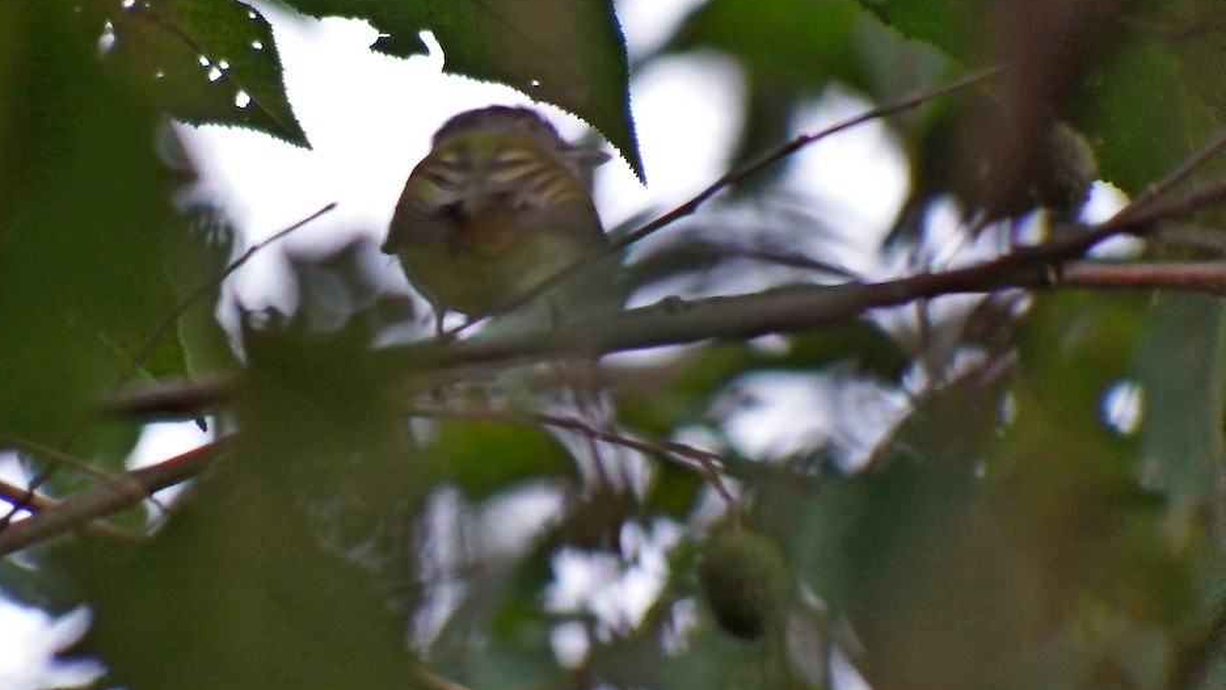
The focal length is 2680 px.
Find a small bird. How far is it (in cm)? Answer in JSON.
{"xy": [494, 211], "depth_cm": 65.0}
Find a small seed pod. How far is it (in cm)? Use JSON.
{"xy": [745, 581], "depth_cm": 56.9}
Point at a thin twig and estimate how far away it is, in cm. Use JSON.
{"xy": [740, 177], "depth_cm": 57.2}
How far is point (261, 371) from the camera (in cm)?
40.3
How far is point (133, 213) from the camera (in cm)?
38.5
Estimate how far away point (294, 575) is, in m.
0.41
